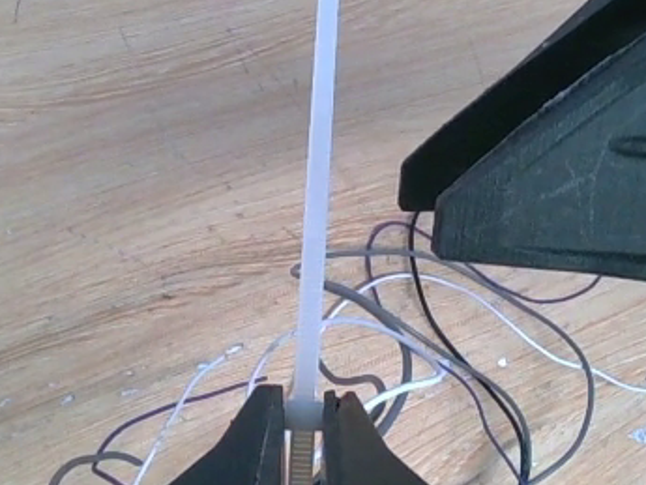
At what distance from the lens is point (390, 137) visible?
430 millimetres

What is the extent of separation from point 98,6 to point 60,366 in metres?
0.210

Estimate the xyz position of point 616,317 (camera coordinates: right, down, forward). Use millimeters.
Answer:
(165, 42, 412)

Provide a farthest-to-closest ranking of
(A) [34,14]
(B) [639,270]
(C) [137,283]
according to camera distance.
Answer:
(A) [34,14], (C) [137,283], (B) [639,270]

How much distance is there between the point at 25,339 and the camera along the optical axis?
32.6 centimetres

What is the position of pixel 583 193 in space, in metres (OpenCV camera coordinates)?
(0.049, -0.009, 0.141)

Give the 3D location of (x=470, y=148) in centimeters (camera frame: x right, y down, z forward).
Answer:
(3.5, -2.2, 18.1)

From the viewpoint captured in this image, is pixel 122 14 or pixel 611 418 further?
pixel 122 14

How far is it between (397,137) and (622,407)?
0.194 metres

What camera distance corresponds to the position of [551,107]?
143mm

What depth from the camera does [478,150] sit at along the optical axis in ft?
0.589

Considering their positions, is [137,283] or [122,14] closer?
[137,283]

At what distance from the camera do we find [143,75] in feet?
1.337

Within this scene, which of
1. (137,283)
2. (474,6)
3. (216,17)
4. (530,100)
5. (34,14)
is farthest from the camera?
(474,6)

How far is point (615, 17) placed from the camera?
17.9 centimetres

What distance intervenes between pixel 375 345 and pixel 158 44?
0.678 ft

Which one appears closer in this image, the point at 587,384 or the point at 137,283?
the point at 137,283

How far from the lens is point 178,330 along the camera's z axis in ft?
1.137

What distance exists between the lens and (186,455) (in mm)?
320

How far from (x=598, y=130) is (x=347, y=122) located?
0.965ft

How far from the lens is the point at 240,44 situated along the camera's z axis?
0.433 metres

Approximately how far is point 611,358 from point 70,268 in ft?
0.943

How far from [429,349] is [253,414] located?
0.861ft
